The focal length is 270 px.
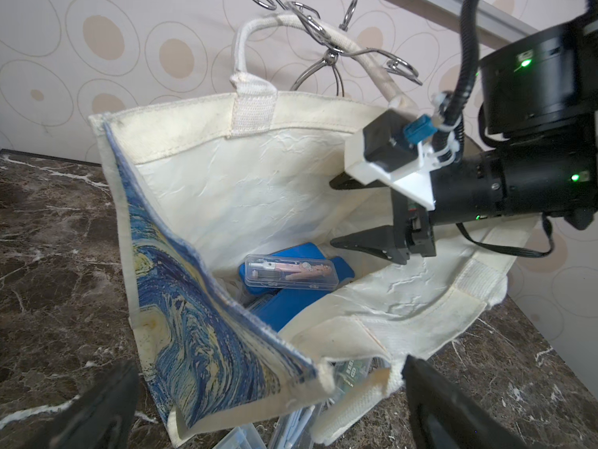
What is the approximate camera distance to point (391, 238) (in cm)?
25.5

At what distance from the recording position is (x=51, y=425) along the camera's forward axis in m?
0.059

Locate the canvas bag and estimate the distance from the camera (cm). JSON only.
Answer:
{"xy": [202, 201], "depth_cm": 22.3}

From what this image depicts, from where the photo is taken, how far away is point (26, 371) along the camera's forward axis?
0.252 m

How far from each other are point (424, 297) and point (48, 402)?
15.18 inches

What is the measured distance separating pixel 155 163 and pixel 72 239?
13.34 inches

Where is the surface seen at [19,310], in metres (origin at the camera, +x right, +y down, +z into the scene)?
(-0.337, 0.097, 0.284)

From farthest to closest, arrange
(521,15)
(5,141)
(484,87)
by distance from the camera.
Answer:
(521,15)
(5,141)
(484,87)

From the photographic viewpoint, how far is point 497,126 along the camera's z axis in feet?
0.731

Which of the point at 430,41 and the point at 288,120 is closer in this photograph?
the point at 288,120

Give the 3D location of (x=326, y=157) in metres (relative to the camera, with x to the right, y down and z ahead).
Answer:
(0.028, -0.069, 0.294)

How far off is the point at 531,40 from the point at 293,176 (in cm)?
20.1

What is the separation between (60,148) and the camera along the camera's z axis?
0.473m

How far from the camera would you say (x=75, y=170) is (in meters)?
0.452

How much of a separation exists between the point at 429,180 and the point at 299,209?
0.560 feet

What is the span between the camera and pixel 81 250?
0.361 meters

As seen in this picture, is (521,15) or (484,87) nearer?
(484,87)

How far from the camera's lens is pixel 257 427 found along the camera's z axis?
310 mm
